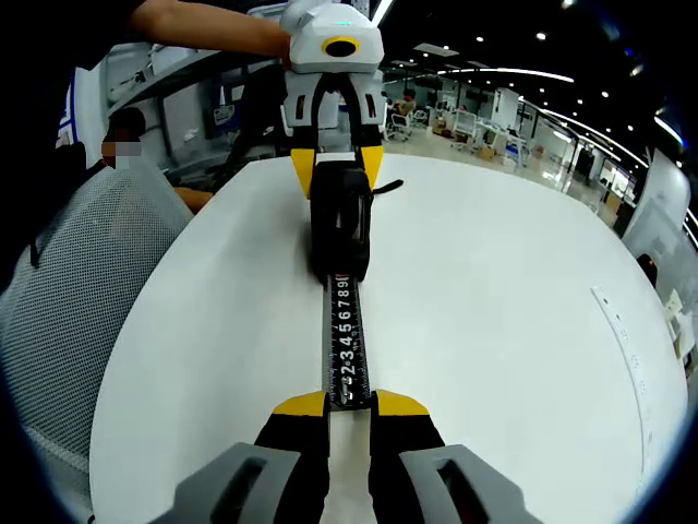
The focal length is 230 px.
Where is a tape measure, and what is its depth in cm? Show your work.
Position in the image: (347, 366)
Endpoints: (330, 343), (364, 339)
Apparent size = √((364 − 330)² + (343 − 339)²) = 34 px
Actual size ≈ 2.1 cm
Depth = focal length × actual size ÷ apparent size = 230 × 2.1 ÷ 34 = 14.2 cm
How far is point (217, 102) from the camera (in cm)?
151.2
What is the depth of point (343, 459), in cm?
10.1
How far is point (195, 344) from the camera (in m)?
0.146
